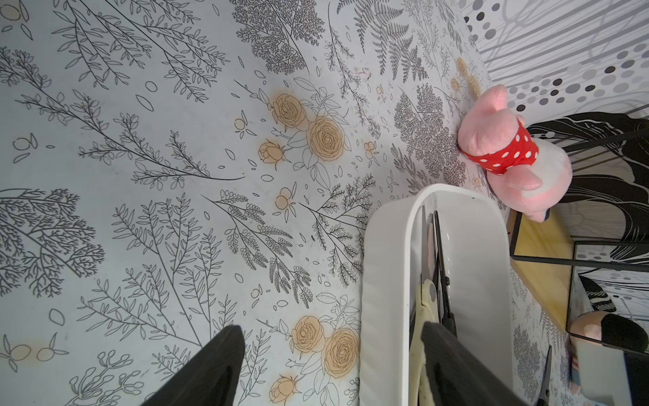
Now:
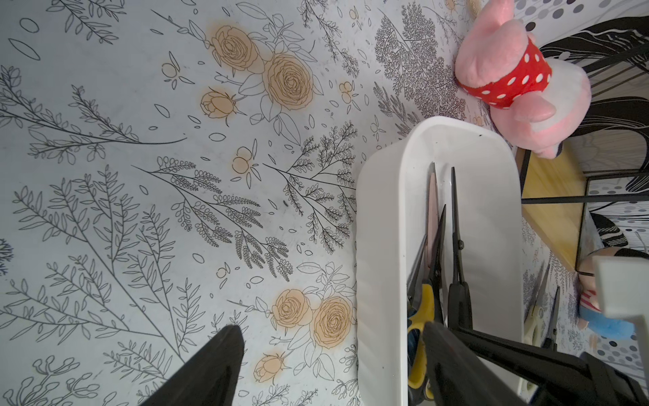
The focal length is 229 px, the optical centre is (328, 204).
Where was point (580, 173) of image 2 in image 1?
[568, 237]
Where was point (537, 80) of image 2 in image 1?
[527, 156]
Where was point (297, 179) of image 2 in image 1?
[324, 218]
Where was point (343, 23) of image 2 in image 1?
[371, 96]
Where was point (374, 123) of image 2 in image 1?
[389, 177]
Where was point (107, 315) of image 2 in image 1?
[161, 320]
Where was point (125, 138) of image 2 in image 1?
[200, 173]
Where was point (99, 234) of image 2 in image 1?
[168, 248]
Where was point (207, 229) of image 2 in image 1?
[249, 254]
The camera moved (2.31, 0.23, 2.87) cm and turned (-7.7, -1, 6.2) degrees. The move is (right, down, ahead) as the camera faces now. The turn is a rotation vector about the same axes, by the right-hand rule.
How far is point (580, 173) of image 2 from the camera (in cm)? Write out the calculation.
Same point in image 1: (568, 237)
Lens distortion: small
With the camera's turn undone = (568, 237) rotated by (7.7, 1, -6.2) degrees = (576, 180)
Parallax in y = 180 - 173 = 7 px, too small to triangulate
Depth by eye ≈ 48.1 cm
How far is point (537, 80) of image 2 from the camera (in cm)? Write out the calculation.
Same point in image 1: (527, 156)
Lens distortion: small, but non-square pixels can throw off triangulation
Depth by eye ≈ 24.3 cm
